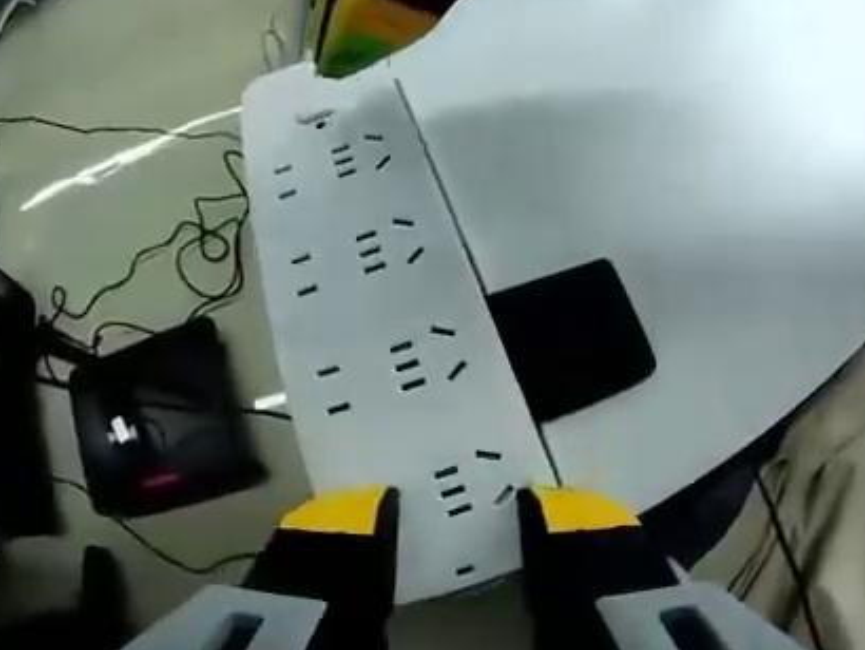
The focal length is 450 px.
open gripper how much for the white power strip located at x=397, y=376? I need it in centimeters. Leave out the unit. -> 7.3
